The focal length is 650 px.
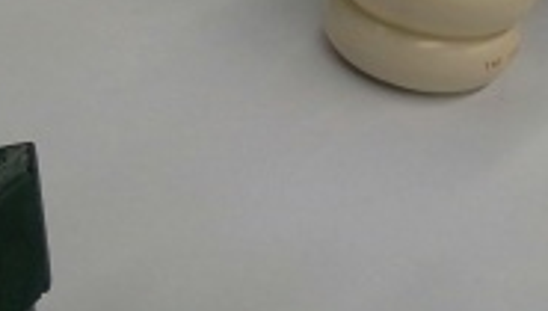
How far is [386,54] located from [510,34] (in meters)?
0.062

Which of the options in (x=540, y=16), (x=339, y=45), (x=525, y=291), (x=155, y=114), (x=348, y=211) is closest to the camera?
(x=525, y=291)

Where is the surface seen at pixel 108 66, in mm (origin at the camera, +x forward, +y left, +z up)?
(309, 79, 43)

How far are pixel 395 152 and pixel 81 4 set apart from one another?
188 mm

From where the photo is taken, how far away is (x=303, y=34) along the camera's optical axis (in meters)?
0.351

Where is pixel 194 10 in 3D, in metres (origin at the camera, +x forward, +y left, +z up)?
(0.356, 0.044, 0.081)

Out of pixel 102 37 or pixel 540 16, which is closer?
pixel 102 37

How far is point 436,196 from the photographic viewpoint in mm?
265

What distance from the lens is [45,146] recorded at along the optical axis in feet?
0.868

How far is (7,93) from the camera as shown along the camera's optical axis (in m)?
0.286

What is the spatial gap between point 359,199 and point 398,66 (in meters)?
0.079

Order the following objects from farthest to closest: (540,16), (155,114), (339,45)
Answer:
(540,16)
(339,45)
(155,114)

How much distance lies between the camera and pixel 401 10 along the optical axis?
0.943 ft

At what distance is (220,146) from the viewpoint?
0.275 m

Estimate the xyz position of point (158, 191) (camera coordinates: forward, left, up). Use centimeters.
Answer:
(25.2, 4.4, -1.4)

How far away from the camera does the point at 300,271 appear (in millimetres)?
231

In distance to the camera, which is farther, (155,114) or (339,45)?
(339,45)

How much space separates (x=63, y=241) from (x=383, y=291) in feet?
0.373

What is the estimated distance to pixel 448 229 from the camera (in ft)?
0.829

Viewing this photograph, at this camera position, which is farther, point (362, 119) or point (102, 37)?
point (102, 37)

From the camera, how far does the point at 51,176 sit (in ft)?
0.829

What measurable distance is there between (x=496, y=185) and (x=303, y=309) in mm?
110

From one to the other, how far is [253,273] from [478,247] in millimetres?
89
